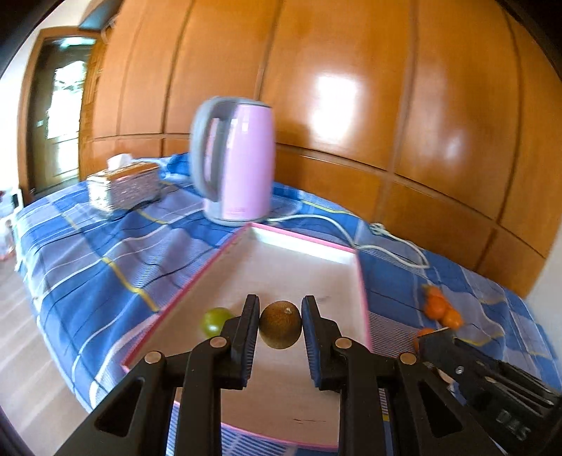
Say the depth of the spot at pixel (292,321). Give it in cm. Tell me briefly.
Its depth is about 11cm.

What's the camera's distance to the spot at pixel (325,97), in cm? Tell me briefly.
It's 44cm away.

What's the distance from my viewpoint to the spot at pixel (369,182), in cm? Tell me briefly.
It's about 50cm away.

